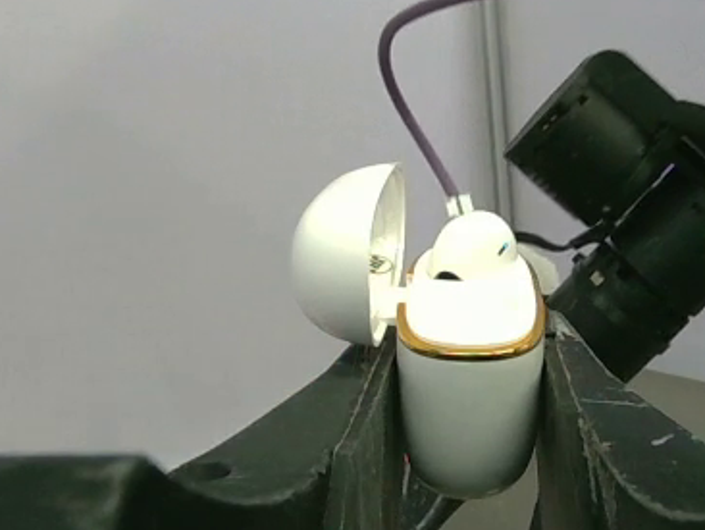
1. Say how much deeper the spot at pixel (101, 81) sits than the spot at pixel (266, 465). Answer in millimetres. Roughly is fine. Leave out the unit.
627
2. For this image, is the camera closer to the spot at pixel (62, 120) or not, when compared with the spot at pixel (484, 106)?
yes
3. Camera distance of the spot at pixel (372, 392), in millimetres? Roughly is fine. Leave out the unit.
103
